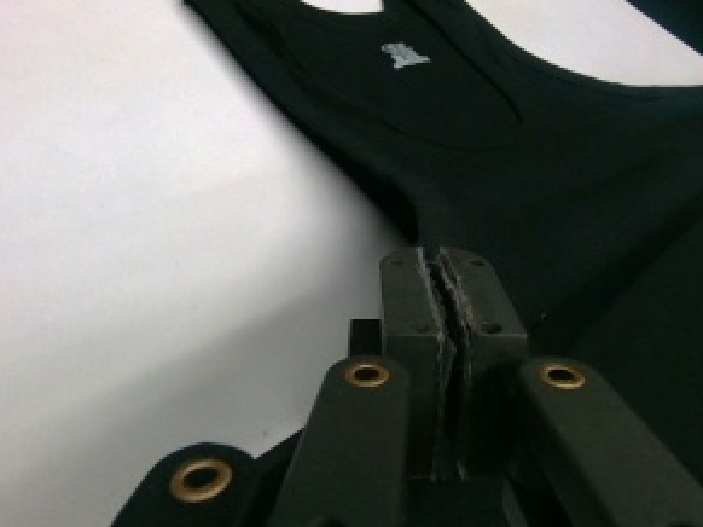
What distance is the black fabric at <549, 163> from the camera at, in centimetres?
27.2 cm
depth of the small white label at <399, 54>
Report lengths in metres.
0.324 m
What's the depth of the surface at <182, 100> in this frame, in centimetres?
24.3 cm
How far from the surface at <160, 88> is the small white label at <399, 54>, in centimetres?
15.1 cm
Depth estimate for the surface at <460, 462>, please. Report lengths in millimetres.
80 mm
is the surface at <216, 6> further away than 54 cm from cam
no
